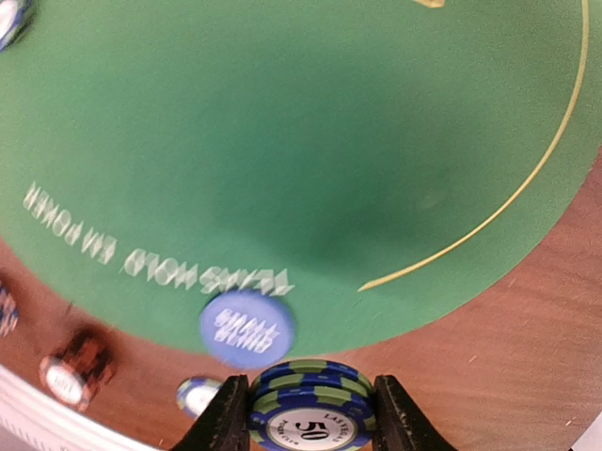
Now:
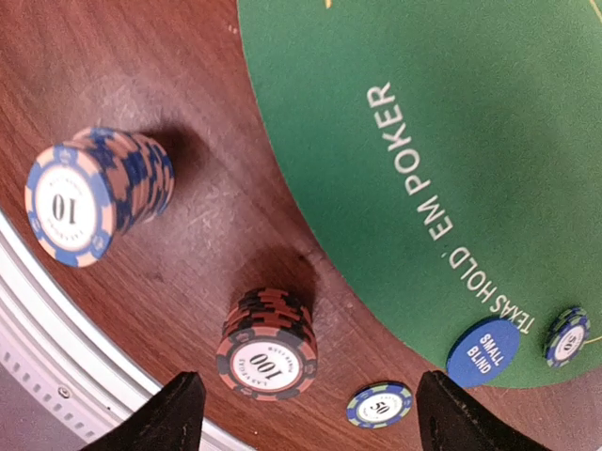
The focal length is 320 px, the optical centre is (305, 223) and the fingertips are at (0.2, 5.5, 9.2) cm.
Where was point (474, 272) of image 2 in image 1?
[161, 263]
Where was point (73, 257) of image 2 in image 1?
out of view
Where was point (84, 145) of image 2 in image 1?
out of view
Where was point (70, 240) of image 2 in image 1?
out of view
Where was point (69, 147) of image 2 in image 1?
out of view
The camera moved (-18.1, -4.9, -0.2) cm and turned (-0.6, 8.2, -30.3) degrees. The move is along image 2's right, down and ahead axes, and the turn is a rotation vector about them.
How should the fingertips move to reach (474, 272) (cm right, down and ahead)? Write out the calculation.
Match in image 1: (161, 263)
Lens distortion: too large to triangulate
Depth: about 14.0 cm
Right of the camera: about 8.2 cm
Down from the camera: about 2.4 cm
Offset = (right, down, depth) - fingertips = (8.2, 2.4, 14.0) - (0.2, 5.5, 9.2) = (8.0, -3.1, 4.8) cm
Between the fingers? no
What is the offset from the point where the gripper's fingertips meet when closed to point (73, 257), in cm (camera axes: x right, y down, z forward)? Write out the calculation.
Match in image 1: out of view, so can't triangulate
Depth: about 8.5 cm
Right of the camera: about -7.6 cm
Down from the camera: about 1.1 cm
Offset = (right, down, depth) - fingertips = (-7.6, 1.1, 8.5) - (0.2, 5.5, 9.2) = (-7.8, -4.4, -0.7) cm
Between the fingers? no
